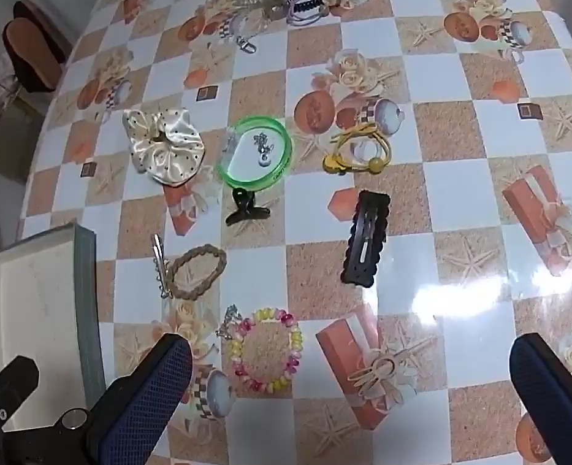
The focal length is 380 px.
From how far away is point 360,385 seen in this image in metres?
0.284

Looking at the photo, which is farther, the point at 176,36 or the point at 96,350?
the point at 176,36

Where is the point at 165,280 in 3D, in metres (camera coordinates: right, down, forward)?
(-0.119, 0.046, 0.356)

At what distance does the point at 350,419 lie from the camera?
0.278 meters

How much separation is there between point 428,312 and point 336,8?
0.367 meters

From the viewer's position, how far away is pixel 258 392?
30.4 centimetres

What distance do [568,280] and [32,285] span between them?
586 millimetres

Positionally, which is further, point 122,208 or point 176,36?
point 176,36

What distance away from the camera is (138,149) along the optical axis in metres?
0.383

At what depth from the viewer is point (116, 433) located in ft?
0.237

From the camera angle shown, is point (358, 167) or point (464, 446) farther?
point (358, 167)

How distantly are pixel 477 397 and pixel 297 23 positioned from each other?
0.443m

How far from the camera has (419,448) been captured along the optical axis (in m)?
0.256

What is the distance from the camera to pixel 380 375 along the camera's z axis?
0.280 m

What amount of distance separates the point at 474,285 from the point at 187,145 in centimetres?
30.2

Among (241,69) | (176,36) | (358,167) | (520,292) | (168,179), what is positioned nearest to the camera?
(520,292)

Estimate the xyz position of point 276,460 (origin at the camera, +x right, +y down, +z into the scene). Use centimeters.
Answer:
(-1.6, 19.5, 28.3)

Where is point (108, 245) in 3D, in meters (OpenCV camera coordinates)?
(-0.199, 0.014, 0.388)

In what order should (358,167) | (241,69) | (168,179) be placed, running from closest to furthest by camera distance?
(358,167) < (168,179) < (241,69)

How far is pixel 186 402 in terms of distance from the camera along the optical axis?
0.318m

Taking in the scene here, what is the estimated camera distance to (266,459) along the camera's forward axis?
0.285 metres

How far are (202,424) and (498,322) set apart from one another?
27.5cm

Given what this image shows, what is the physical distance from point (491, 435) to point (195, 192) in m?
0.353
